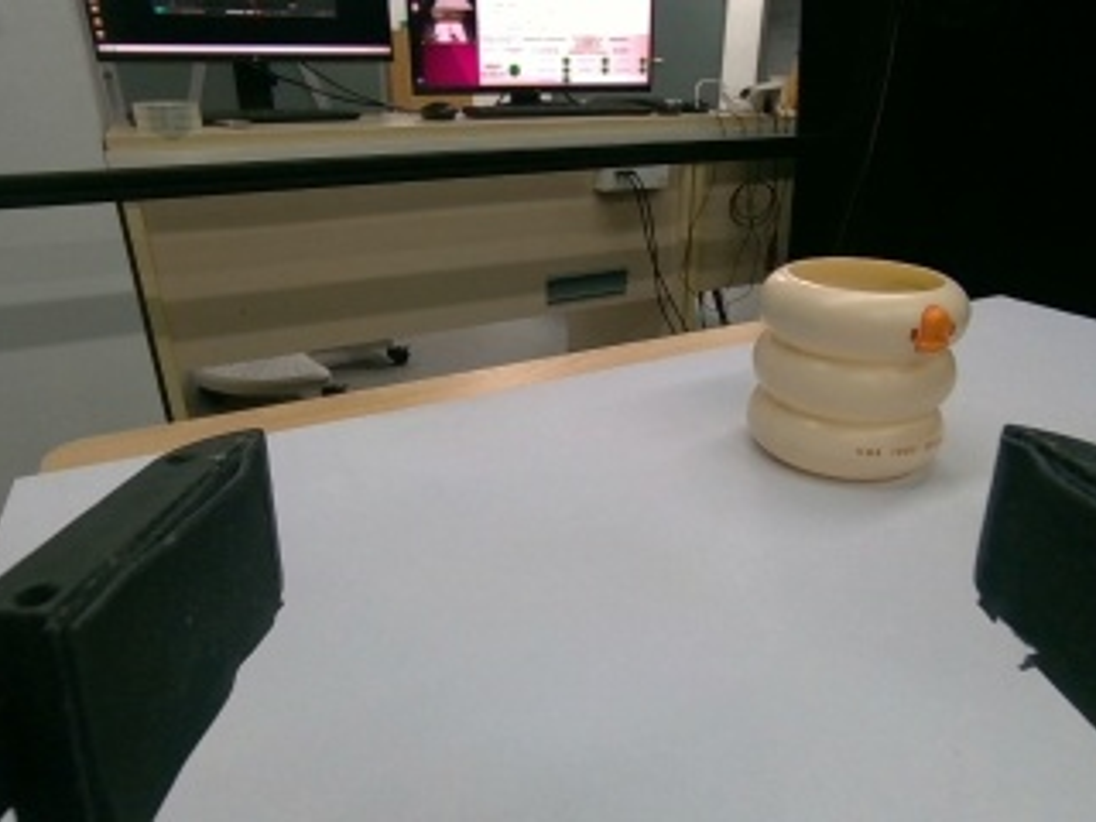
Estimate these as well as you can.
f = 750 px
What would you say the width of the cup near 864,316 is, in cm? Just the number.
9.8
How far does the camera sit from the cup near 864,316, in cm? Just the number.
34.8
